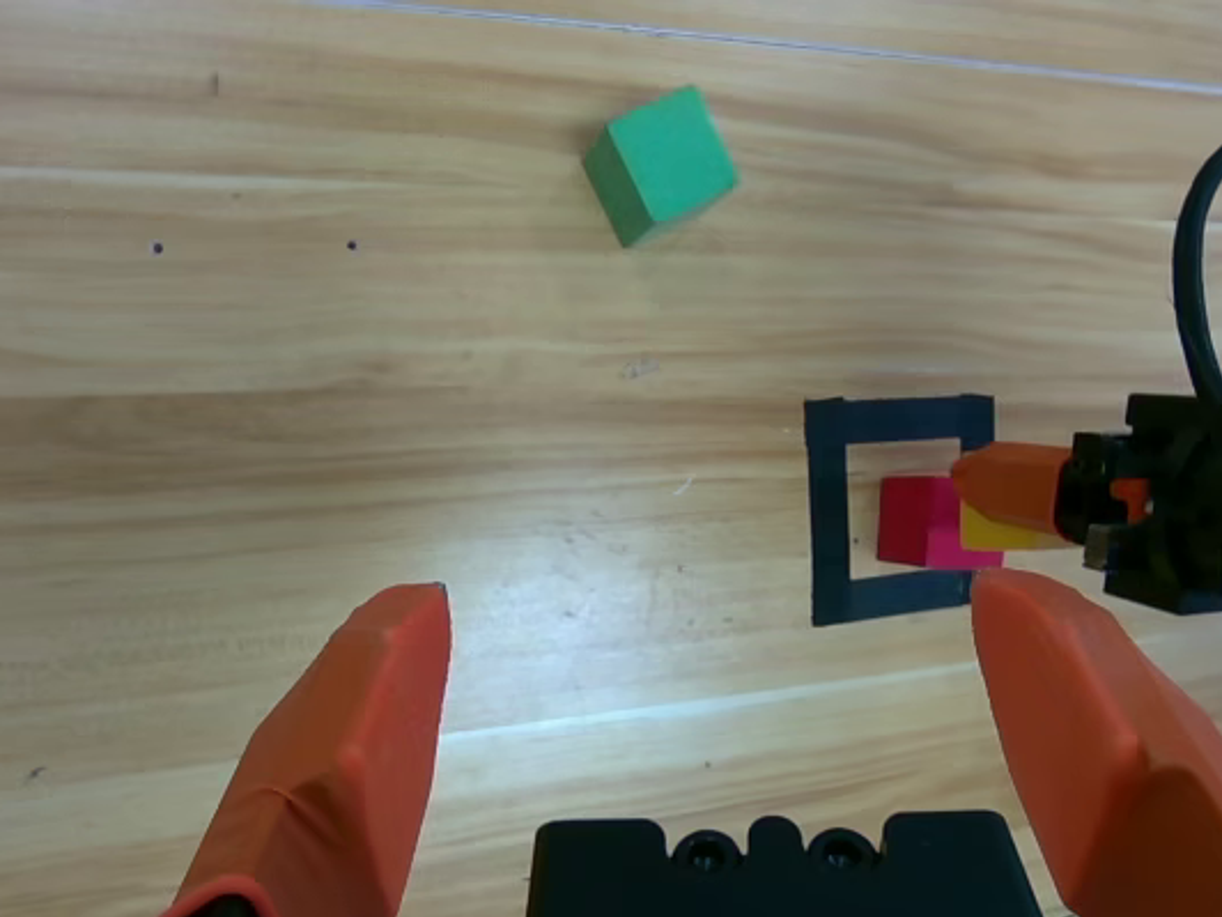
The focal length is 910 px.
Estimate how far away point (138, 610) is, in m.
0.329
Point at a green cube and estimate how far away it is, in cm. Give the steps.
Position in the image: (655, 166)
Edge pixels: (597, 195), (717, 135)
Size in pixels = sqrt((717 - 597)^2 + (195 - 135)^2) = 134 px
True size: about 5.3 cm
Distance = focal length * true size / size in pixels = 910 * 5.3 / 134 = 36.0 cm
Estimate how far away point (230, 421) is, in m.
0.334
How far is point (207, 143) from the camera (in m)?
0.324
